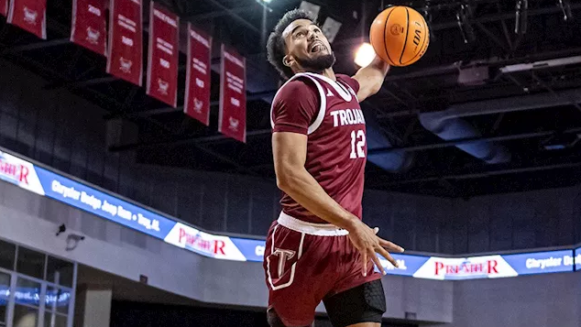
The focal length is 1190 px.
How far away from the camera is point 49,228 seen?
27.2m

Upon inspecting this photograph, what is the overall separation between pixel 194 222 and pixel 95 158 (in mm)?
3608

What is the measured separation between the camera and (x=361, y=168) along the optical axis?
216 inches

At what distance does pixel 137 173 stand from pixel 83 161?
2023 millimetres

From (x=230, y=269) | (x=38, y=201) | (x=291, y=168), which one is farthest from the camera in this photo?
(x=230, y=269)

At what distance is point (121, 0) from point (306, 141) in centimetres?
1661

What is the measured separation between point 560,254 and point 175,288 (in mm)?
10726

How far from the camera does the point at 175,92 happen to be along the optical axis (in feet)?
71.9

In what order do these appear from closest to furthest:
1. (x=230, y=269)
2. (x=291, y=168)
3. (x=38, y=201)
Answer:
(x=291, y=168) < (x=38, y=201) < (x=230, y=269)

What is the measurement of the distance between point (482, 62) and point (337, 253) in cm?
1923

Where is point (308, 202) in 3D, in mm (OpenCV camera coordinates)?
(77, 170, 5121)

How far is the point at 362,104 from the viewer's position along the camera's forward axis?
2790cm

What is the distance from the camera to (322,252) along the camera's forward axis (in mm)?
5292

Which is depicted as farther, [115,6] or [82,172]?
[82,172]

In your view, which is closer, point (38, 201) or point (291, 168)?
point (291, 168)

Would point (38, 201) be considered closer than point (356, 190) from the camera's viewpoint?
No

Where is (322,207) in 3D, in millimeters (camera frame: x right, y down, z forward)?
(135, 188, 5077)

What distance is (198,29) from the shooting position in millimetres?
23461

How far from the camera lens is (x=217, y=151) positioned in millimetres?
32157

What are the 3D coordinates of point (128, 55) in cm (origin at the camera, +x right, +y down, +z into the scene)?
(-286, -191, 2144)

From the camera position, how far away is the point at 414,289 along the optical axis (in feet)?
111

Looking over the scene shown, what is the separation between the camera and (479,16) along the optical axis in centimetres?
2309

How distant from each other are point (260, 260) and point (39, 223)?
6611 millimetres
